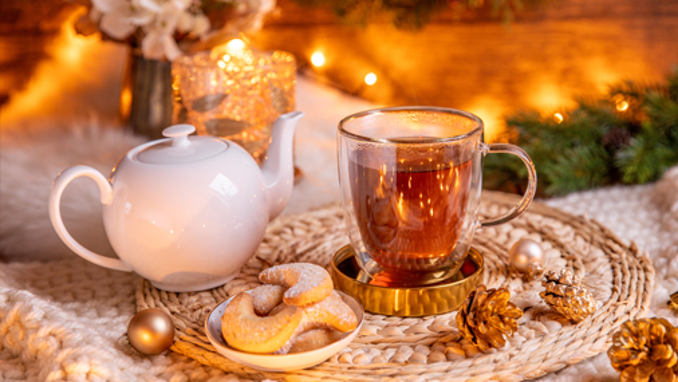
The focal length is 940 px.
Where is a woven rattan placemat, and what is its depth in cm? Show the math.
Location: (438, 333)
Opposite edges: (141, 308), (651, 288)
Apparent size = sqrt((651 - 141)**2 + (308 - 288)**2) = 510 px
Physical size ~ 36.9 cm
Depth = focal length * physical size / apparent size = 940 * 36.9 / 510 = 68.0 cm
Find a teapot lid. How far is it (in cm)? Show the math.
Location: (181, 148)
Opposite edges: (134, 156), (227, 142)
Apparent size = sqrt((227 - 134)**2 + (156 - 142)**2) = 94 px
Physical size ~ 7.0 cm
Depth = focal length * physical size / apparent size = 940 * 7.0 / 94 = 70.0 cm
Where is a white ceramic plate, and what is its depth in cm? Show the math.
Location: (282, 358)
Opposite edges: (213, 345), (353, 339)
Apparent size = sqrt((353 - 213)**2 + (345 - 339)**2) = 140 px
Physical size ~ 9.0 cm
Depth = focal length * physical size / apparent size = 940 * 9.0 / 140 = 60.4 cm
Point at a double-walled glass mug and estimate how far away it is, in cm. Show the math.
Location: (416, 191)
Opposite edges: (399, 284), (430, 107)
Apparent size = sqrt((430 - 399)**2 + (284 - 107)**2) = 180 px
Physical size ~ 13.4 cm
Depth = focal length * physical size / apparent size = 940 * 13.4 / 180 = 70.0 cm
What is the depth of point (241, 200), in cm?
70.1
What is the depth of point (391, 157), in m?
0.669
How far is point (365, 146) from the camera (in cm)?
67.6
